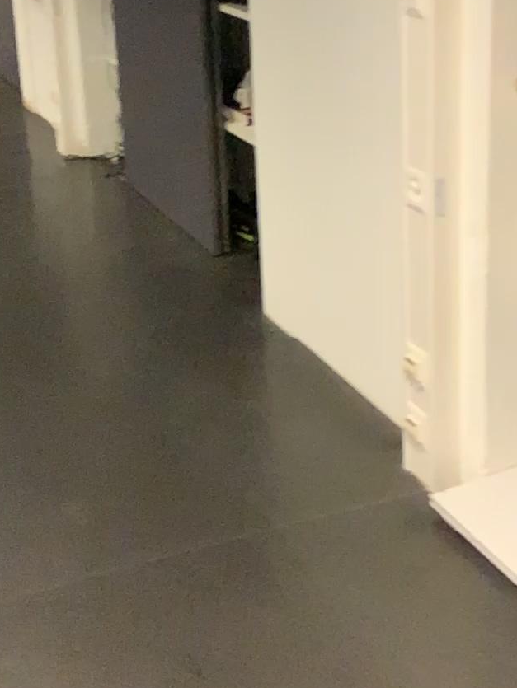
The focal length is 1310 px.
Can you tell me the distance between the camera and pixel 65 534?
2880 mm

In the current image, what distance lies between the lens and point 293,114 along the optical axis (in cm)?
343

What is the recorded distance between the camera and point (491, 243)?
8.99ft

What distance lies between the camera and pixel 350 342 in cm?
348

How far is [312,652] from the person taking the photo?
2478mm

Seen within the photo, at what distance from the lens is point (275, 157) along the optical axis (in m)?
3.56

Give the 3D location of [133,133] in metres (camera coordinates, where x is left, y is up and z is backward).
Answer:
(0.47, 0.80, -4.91)

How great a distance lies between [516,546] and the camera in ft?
8.82

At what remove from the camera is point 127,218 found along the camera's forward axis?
15.8 feet

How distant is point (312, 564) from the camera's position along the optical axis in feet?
8.99

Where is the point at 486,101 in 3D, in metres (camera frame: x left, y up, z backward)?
(-0.46, 0.49, -2.63)

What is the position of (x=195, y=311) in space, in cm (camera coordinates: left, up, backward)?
(19, 10, -401)
